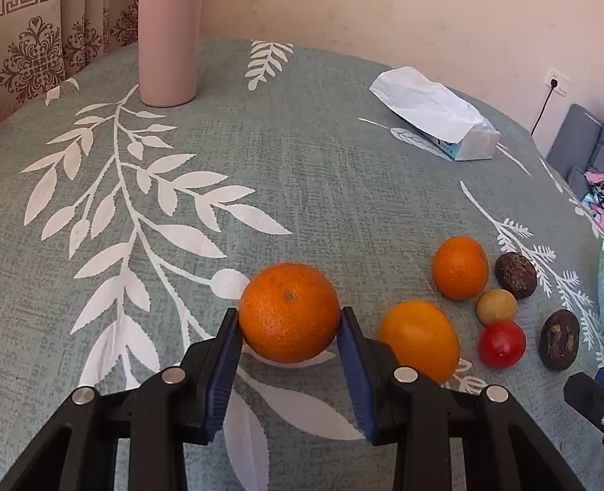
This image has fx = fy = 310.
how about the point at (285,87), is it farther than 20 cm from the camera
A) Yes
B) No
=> A
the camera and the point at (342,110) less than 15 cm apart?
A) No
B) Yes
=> A
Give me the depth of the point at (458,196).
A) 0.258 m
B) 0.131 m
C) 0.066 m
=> A
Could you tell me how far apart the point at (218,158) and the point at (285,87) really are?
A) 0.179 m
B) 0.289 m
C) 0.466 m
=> A
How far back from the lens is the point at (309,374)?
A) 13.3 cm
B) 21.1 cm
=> A
